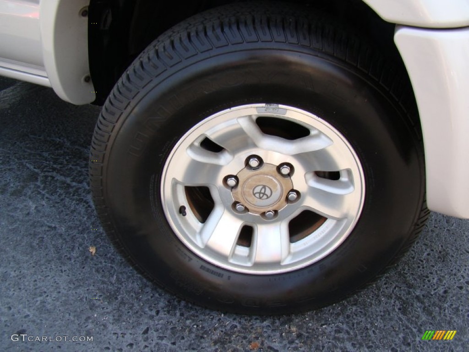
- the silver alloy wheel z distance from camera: 1.40 m
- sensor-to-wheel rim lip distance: 1.41 m
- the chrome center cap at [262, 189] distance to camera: 1.35 m
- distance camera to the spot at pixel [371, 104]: 1.22 m
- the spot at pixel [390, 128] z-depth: 1.24 m
